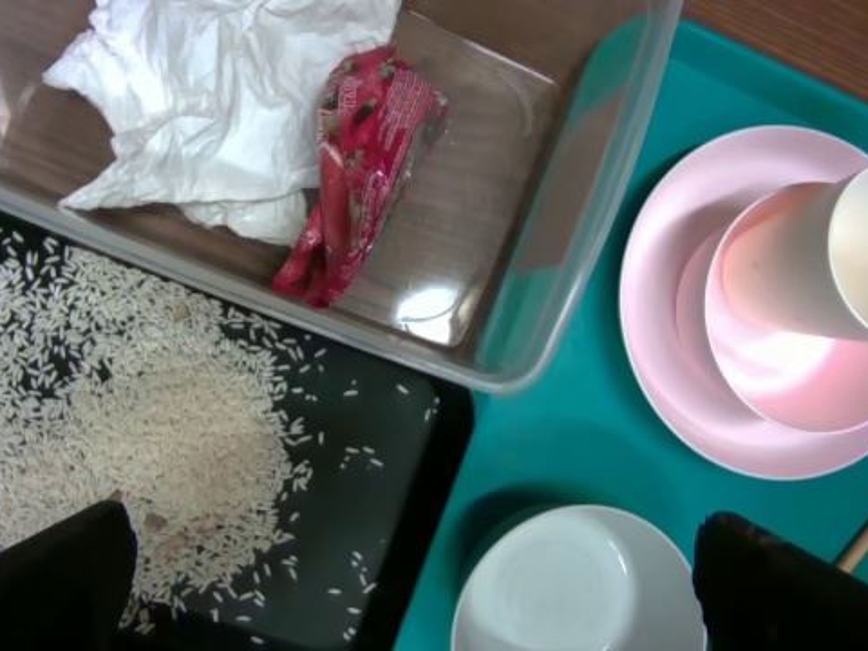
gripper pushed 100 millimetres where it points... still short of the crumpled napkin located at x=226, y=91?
Yep

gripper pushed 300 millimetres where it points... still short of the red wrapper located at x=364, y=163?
Nope

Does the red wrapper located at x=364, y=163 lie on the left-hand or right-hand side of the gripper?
Left

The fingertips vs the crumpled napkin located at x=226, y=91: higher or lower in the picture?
Lower

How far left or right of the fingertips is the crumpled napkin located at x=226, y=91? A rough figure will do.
Left: 0.08 metres

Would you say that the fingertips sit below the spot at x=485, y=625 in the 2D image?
Nope

